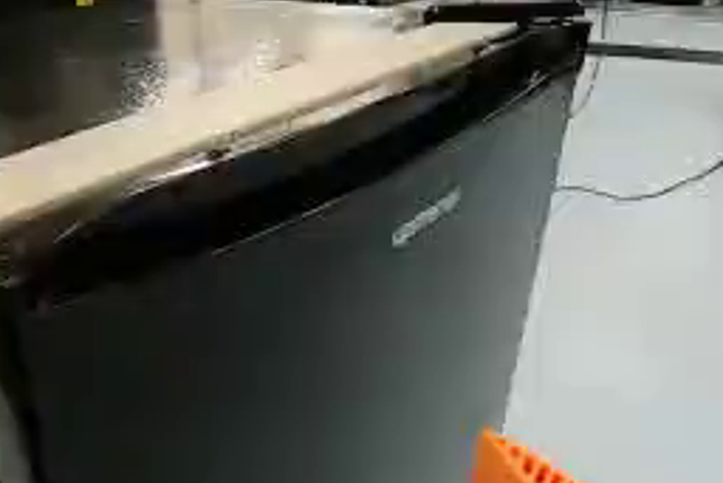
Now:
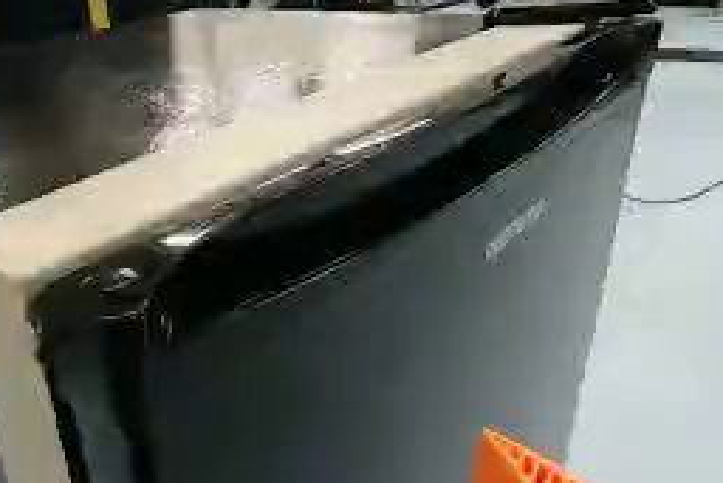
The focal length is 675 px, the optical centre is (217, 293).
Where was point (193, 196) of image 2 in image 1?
[91, 179]
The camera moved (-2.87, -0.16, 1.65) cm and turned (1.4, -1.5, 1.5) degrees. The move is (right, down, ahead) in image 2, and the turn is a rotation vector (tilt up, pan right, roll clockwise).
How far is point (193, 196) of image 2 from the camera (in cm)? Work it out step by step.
Same point in image 1: (91, 179)
Lens distortion: small
Corrected for the turn = (91, 179) rotated by (-1.4, 1.5, -1.5) degrees = (107, 199)
Parallax in x = 107 - 193 = -86 px
Pixels from centre = 107 - 217 = -110 px
Depth = (focal length · move right - pixels from centre · move ahead) / parallax = (675 · (-2.87) - (-110) · 1.65) / (-86) = (-1937.25 - (-181.5)) / (-86) = -1755.75 / (-86) = 20.4 cm
